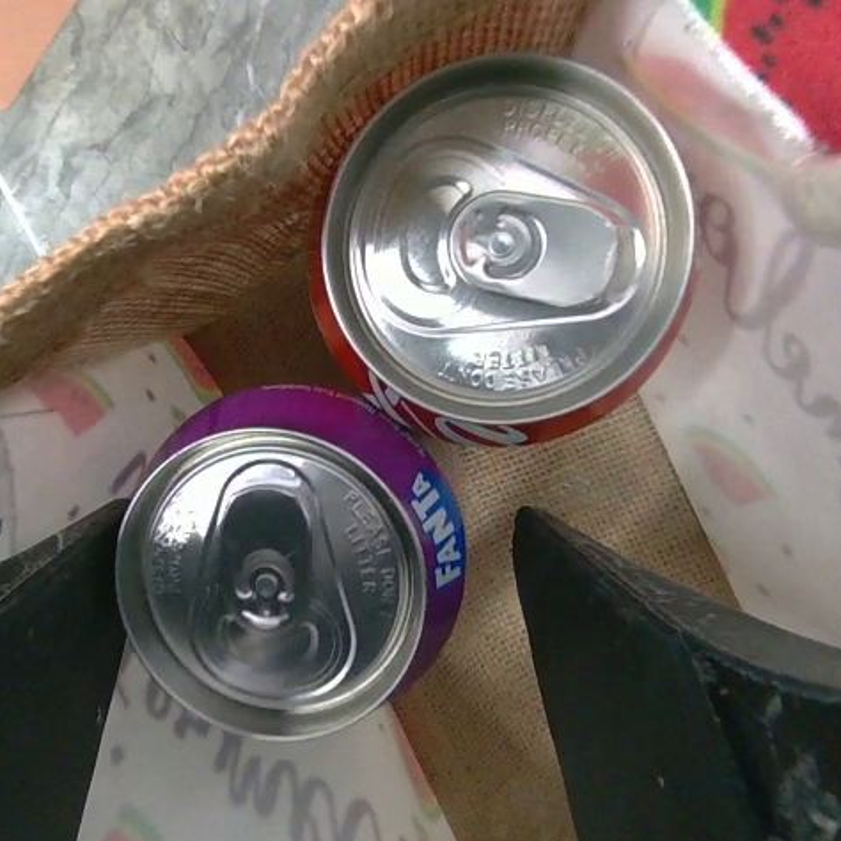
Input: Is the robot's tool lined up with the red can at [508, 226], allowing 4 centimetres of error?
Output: no
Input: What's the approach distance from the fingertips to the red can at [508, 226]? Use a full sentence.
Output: The along-axis distance from the fingertips to the red can at [508, 226] works out to 0.7 centimetres.
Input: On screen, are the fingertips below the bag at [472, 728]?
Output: No.
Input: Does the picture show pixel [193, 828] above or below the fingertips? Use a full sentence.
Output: Pixel [193, 828] appears below the fingertips in the picture.
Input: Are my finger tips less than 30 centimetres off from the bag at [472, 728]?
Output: yes
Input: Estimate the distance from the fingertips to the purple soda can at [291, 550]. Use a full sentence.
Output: The gap between the jaw tips and the purple soda can at [291, 550] is about 3.7 centimetres.
